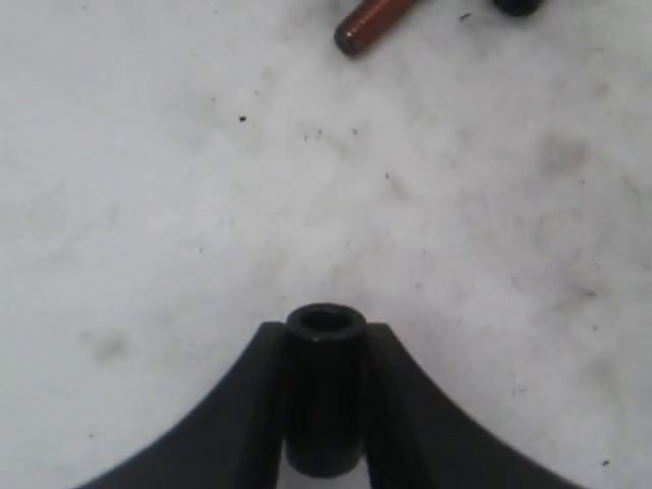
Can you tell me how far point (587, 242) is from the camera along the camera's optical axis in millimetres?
148

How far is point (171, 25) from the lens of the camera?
0.138 metres

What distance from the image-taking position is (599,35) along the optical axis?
15.3 cm

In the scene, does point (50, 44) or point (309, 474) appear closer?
point (309, 474)

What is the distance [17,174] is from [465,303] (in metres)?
0.125

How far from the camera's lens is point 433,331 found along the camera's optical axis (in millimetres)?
141

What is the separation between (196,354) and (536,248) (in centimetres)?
10.0

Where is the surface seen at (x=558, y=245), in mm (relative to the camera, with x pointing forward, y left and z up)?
(147, -68, -7)

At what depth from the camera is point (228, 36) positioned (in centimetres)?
13.9

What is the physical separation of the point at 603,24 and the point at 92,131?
15.2cm

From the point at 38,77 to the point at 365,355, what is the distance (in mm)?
110

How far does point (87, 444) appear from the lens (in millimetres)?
128

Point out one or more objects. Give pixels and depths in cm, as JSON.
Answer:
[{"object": "sleeve", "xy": [326, 406], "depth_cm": 10.4}]

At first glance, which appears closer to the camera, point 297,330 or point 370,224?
point 297,330

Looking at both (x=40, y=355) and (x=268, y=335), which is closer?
(x=268, y=335)

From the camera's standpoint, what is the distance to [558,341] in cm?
14.5

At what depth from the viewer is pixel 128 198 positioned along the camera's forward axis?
5.26 inches

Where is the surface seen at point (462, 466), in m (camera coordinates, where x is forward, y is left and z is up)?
(0.065, -0.018, -0.031)
